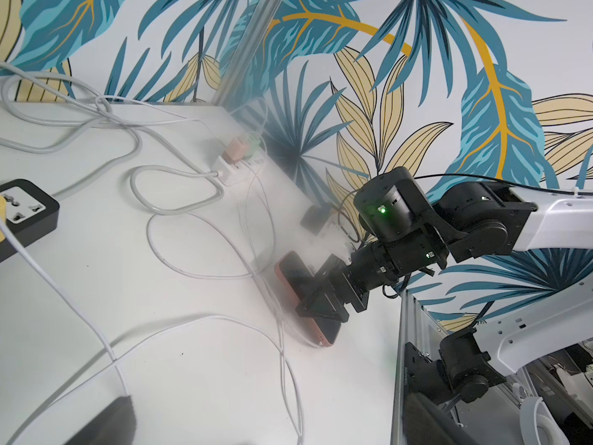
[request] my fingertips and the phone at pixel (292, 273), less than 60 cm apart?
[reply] Yes
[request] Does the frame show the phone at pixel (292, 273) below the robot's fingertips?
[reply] No
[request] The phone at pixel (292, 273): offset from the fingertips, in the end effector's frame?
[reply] Right: 3.9 cm, down: 15.0 cm and forward: 32.5 cm
